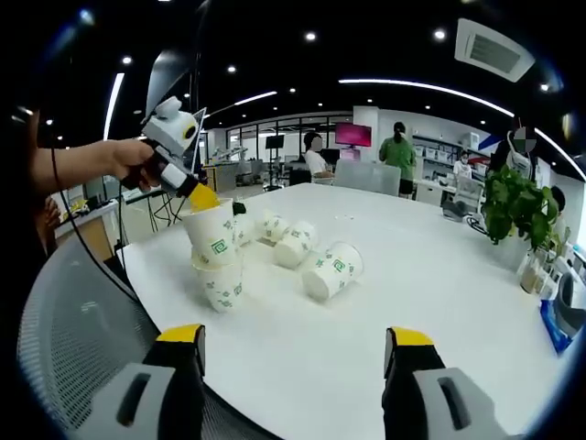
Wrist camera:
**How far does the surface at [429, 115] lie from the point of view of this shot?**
~132.4 inches

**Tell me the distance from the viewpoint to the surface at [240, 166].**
~193.2 inches

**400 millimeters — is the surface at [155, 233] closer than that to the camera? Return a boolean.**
false

